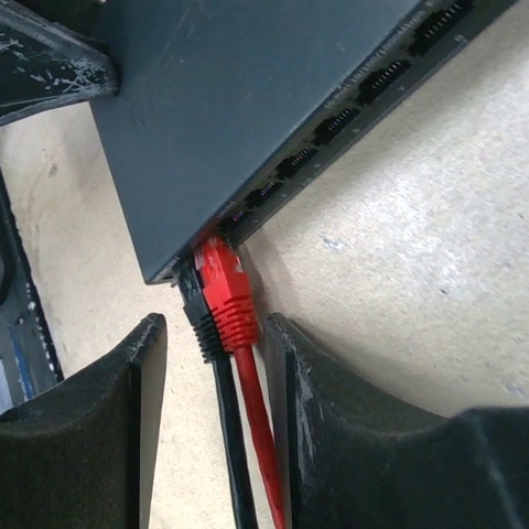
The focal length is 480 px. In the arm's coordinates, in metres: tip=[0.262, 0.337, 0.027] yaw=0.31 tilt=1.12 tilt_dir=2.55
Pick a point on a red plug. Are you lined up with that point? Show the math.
Red plug: pixel (227, 290)
Spot straight below the gripper: (224, 354)
Offset right in the image ≈ 0.004 m
Offset up in the image ≈ 0.020 m
Image right, in the arm's axes = (cos(yaw), sin(yaw)) = (cos(0.31), sin(0.31)) = (0.952, 0.305)
Image up, in the arm's axes = (-sin(yaw), cos(yaw)) = (-0.305, 0.952)
Move = offset right × image right + offset up × image up = 0.004 × (0.952, 0.305) + 0.020 × (-0.305, 0.952) = (-0.002, 0.020) m
New position = tip + move = (0.262, 0.337) + (-0.002, 0.020) = (0.260, 0.357) m
Length of the move = √((-0.002)² + 0.020²) = 0.02010 m
Lined up (within 0.02 m)? 0.02010 ≥ 0.02, so no
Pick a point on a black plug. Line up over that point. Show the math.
Black plug: pixel (194, 300)
Spot straight below the gripper: (224, 354)
Offset right in the image ≈ -0.012 m
Offset up in the image ≈ 0.015 m
Image right, in the arm's axes = (cos(yaw), sin(yaw)) = (cos(0.31), sin(0.31)) = (0.952, 0.305)
Image up, in the arm's axes = (-sin(yaw), cos(yaw)) = (-0.305, 0.952)
Move = offset right × image right + offset up × image up = -0.012 × (0.952, 0.305) + 0.015 × (-0.305, 0.952) = (-0.016, 0.011) m
New position = tip + move = (0.262, 0.337) + (-0.016, 0.011) = (0.246, 0.348) m
Length of the move = √((-0.016)² + 0.011²) = 0.019 m
Lined up to begin with (within 0.02 m)? 0.019 < 0.02, so yes
